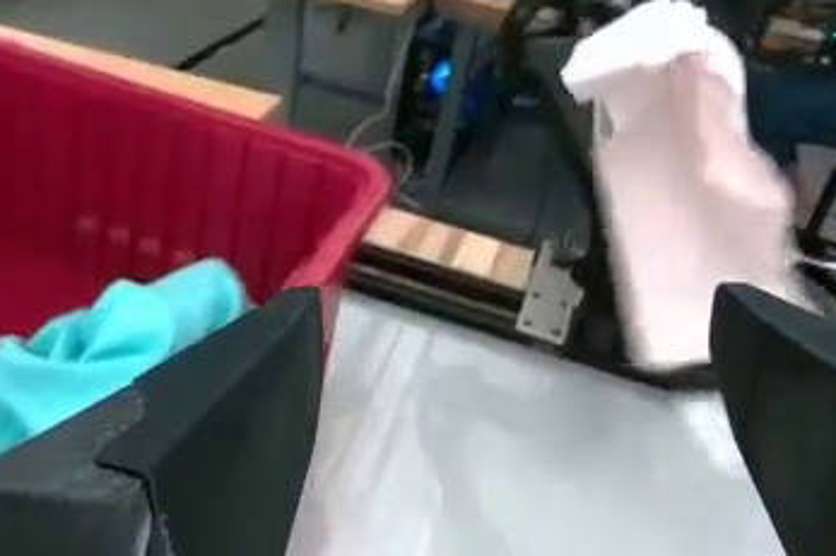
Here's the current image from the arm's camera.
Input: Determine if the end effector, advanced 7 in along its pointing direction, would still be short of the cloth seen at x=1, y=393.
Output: Yes
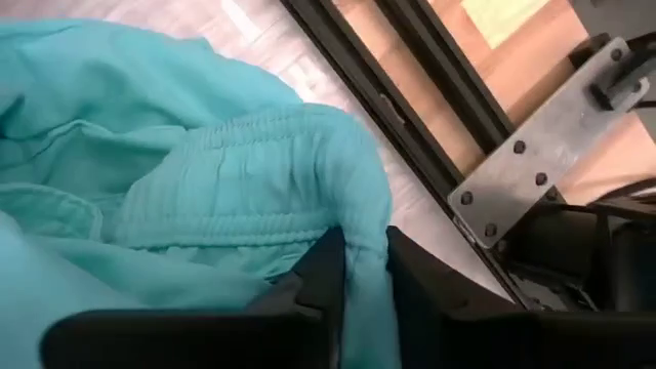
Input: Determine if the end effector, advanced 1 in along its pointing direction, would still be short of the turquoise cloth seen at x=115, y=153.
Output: Yes
